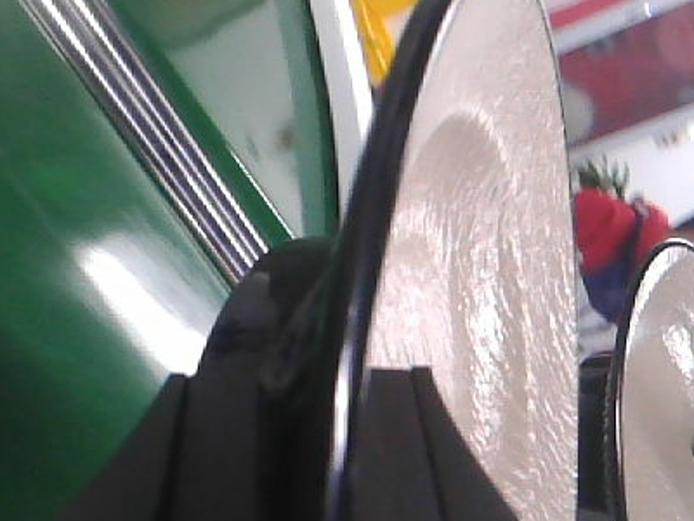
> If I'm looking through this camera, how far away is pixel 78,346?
Roughly 42.1 centimetres
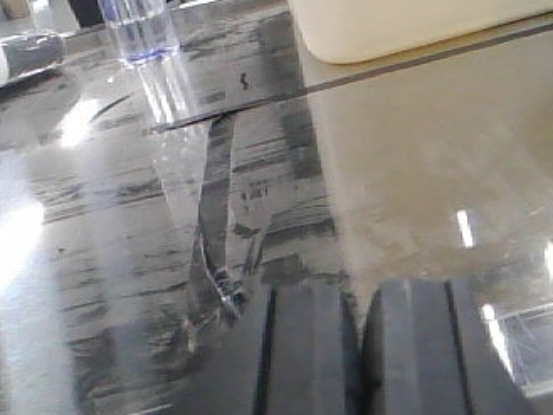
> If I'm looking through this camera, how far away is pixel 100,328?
Roughly 34.7 centimetres
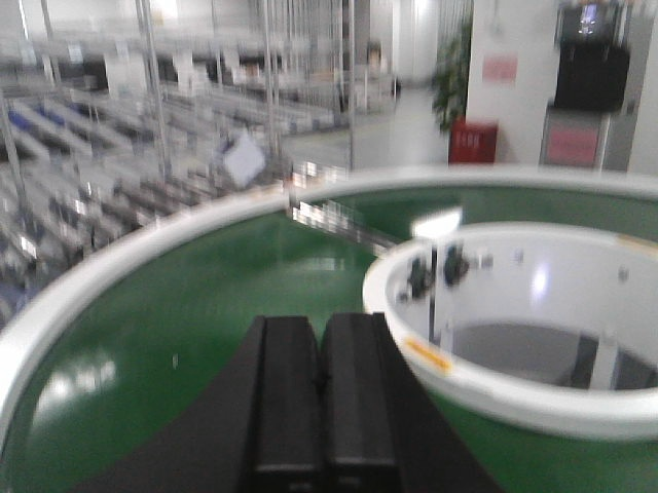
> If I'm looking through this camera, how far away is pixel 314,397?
Roughly 9.2 centimetres
